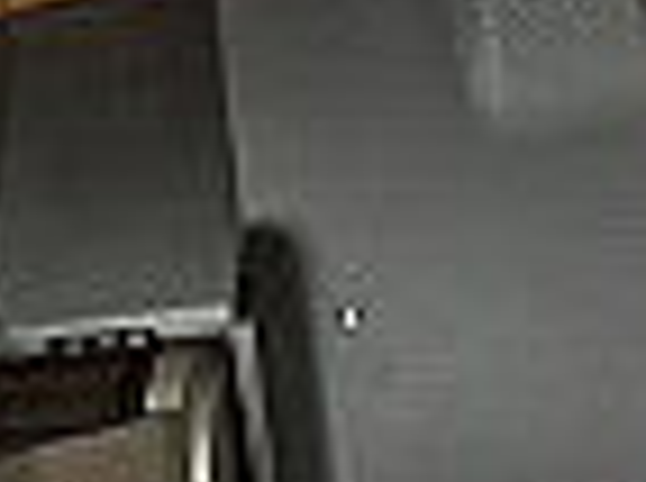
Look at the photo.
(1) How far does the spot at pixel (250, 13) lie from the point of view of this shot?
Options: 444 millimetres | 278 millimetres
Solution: 444 millimetres
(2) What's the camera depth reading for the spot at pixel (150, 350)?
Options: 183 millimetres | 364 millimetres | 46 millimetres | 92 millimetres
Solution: 364 millimetres
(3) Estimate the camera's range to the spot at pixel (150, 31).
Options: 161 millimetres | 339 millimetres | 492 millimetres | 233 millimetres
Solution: 492 millimetres
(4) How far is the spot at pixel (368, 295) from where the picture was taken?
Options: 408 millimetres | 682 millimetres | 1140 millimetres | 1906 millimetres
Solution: 408 millimetres
